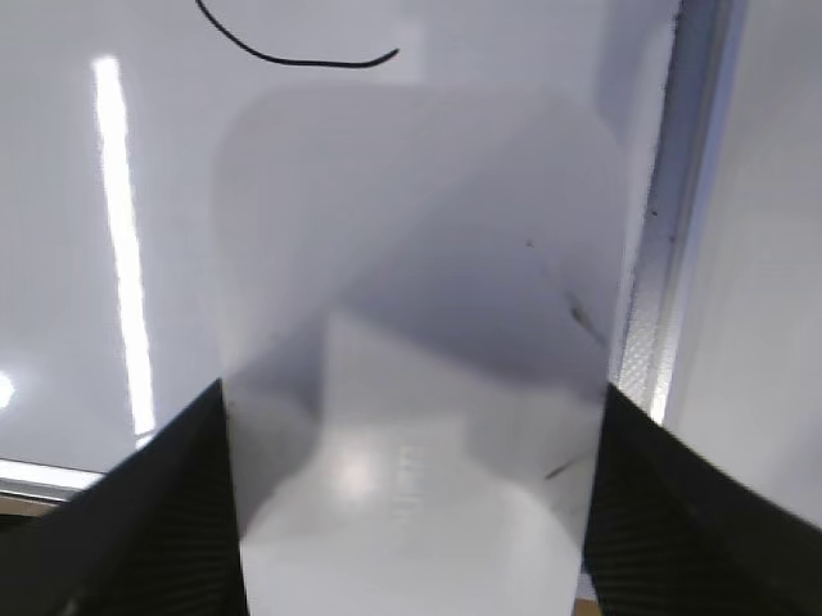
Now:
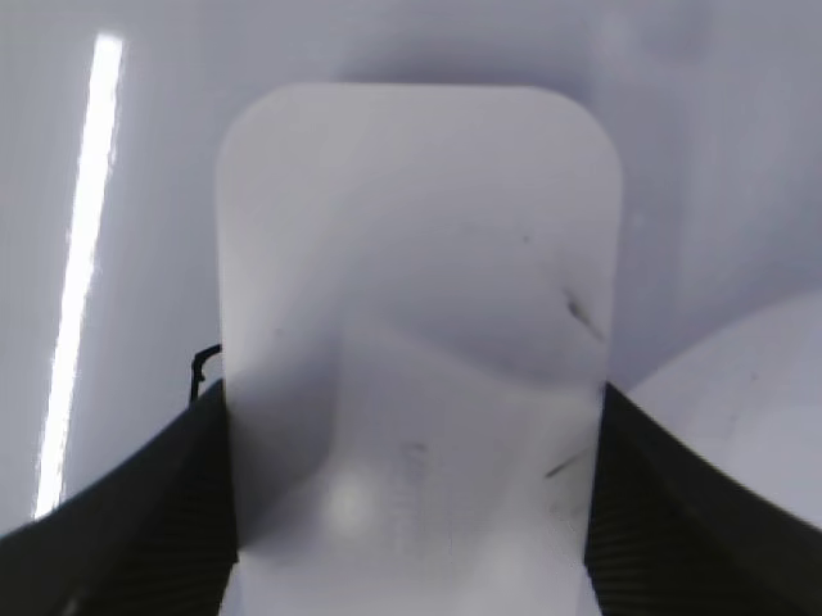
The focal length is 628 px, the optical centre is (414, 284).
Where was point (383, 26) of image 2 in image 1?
out of view
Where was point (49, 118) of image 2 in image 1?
out of view
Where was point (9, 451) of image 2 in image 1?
out of view
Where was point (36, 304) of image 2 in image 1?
out of view
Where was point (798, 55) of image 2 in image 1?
out of view
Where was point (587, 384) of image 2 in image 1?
moved
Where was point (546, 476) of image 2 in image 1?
moved
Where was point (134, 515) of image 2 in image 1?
on the gripper
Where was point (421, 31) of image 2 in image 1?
out of view
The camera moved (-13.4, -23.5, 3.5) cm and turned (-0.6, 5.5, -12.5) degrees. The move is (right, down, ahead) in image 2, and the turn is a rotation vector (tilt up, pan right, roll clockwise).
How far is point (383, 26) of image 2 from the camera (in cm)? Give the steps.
Same point in image 1: out of view, so can't triangulate
Estimated depth ≈ 10.6 cm
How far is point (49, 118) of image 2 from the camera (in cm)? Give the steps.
Same point in image 1: out of view, so can't triangulate
Estimated depth ≈ 11.9 cm
